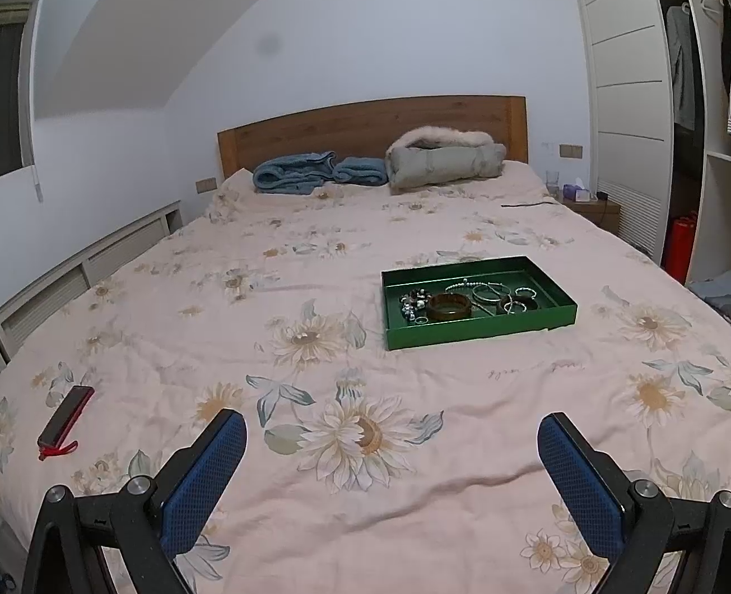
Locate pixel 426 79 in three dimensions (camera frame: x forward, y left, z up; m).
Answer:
(1.650, -0.319, 1.234)

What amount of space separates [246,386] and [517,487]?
0.354m

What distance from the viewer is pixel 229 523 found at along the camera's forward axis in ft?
0.834

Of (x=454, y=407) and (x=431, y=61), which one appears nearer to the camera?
(x=454, y=407)

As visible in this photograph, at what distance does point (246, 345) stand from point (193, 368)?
9.7 centimetres

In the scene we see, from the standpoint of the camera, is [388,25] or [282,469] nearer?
[282,469]

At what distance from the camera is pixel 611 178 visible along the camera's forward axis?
60.83 inches

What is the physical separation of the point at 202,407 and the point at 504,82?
2072mm

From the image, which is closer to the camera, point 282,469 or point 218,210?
point 282,469

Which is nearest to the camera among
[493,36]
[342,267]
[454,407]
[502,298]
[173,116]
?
[454,407]

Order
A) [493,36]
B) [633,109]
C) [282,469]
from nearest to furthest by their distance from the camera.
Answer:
[282,469] → [633,109] → [493,36]

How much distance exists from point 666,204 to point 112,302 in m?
2.173

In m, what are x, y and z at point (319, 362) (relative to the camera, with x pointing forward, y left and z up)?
(0.473, 0.064, -0.090)

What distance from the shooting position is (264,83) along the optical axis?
5.727 feet

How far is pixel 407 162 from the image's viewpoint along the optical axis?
1.439m

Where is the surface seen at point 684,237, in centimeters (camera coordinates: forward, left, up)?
(105.8, -145.2, 29.7)

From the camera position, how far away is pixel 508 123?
1.658 m

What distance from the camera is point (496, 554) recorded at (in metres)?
0.207

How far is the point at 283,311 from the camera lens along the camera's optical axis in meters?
0.625

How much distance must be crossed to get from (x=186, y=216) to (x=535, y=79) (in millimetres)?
2441

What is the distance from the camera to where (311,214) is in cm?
135.4

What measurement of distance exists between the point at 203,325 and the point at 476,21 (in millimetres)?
2060

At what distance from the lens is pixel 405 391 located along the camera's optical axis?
0.403 meters
